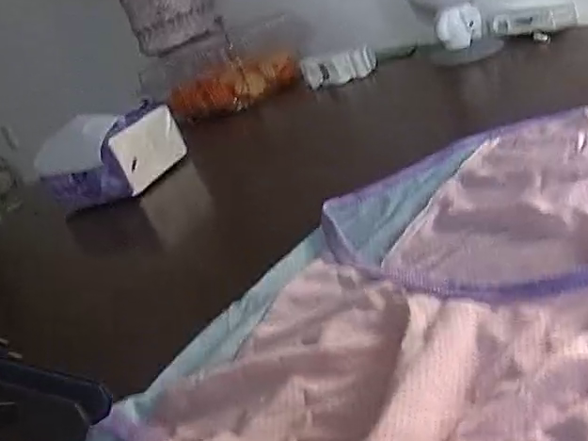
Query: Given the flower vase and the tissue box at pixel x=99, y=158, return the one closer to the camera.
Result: the tissue box
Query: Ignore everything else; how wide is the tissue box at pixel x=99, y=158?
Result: 9.4 cm
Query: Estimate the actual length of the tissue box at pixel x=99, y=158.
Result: 17.2 cm
